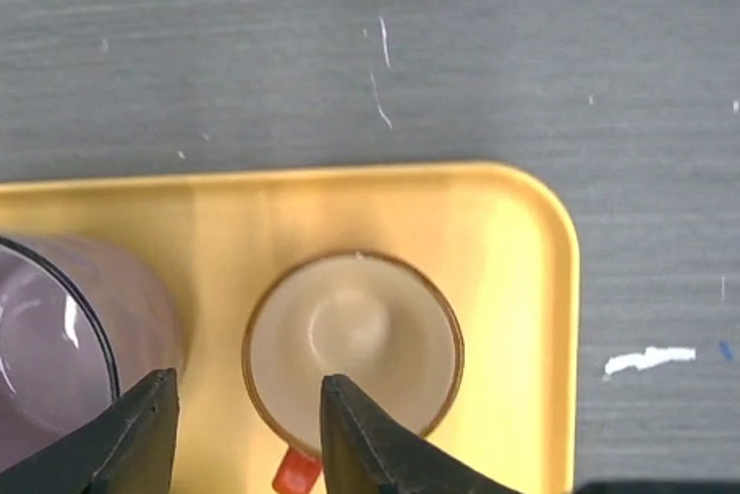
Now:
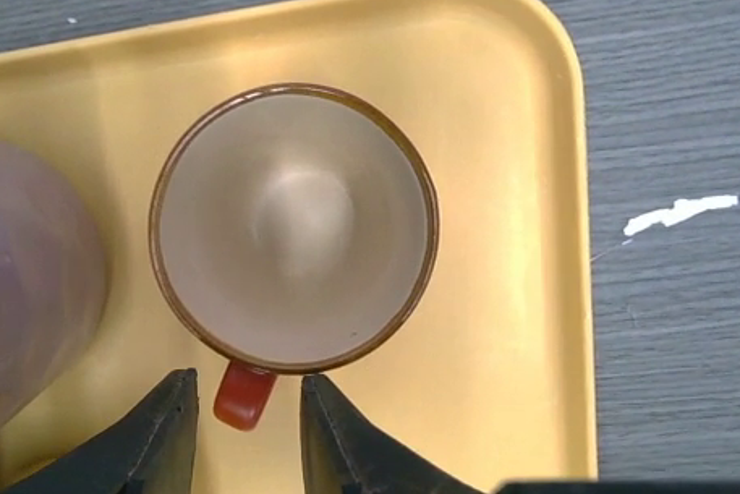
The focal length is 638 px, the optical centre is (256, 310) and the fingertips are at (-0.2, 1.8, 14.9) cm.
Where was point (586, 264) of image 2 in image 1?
[573, 393]
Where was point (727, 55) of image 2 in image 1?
[692, 244]
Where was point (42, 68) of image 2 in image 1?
[157, 191]
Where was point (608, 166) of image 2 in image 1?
[595, 316]
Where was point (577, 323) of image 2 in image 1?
[563, 439]
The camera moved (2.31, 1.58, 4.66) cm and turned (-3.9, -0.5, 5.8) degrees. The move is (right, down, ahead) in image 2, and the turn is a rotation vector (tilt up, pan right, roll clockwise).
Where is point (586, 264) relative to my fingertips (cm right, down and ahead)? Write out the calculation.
Match in image 1: (573, 393)
Lens distortion: small
With the camera's turn undone = (573, 393) rotated by (3.9, 0.5, -5.8) degrees = (583, 317)
Parallax in y = 317 - 264 = 53 px
Pixels from centre = 317 - 310 = 7 px
Depth = (focal length × move down - pixels from centre × move ahead) / parallax = (638 × 1.58 - 7 × 4.66) / 53 = (1008.04 - 32.62) / 53 = 975.42 / 53 = 18.4 cm
Right of the camera = (x - centre x) × depth / focal length = (586 - 256) × 18.4 / 638 = 9.5 cm
Down from the camera = (y - centre y) × depth / focal length = (264 - 310) × 18.4 / 638 = -1.3 cm
From the fingertips = (right, down, depth) - fingertips = (9.5, -1.3, 18.4) - (-0.2, 1.8, 14.9) = (9.7, -3.1, 3.5) cm
Between the fingers? no
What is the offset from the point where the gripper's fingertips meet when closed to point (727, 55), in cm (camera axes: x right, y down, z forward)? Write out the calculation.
Match in image 1: (692, 244)
Lens distortion: small
With the camera's turn undone = (692, 244) rotated by (3.9, 0.5, -5.8) degrees = (694, 154)
Parallax in y = 154 - 55 = 99 px
Pixels from centre = 154 - 310 = -156 px
Depth = (focal length × move down - pixels from centre × move ahead) / parallax = (638 × 1.58 - (-156) × 4.66) / 99 = (1008.04 - (-726.96)) / 99 = 1735 / 99 = 17.5 cm
Right of the camera ≈ 13.1 cm
Down from the camera ≈ -7.1 cm
From the fingertips = (right, down, depth) - fingertips = (13.1, -7.1, 17.5) - (-0.2, 1.8, 14.9) = (13.3, -8.9, 2.6) cm
Between the fingers? no
